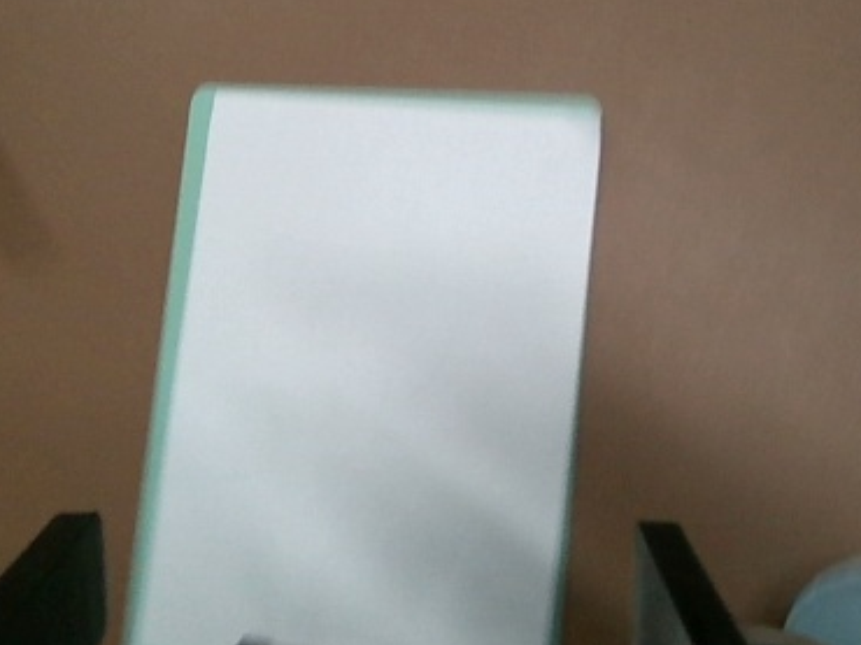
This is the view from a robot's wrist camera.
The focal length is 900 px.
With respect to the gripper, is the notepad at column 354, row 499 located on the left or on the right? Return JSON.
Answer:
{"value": "left"}
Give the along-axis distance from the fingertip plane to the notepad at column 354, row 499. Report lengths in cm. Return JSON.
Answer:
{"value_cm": 27.1}
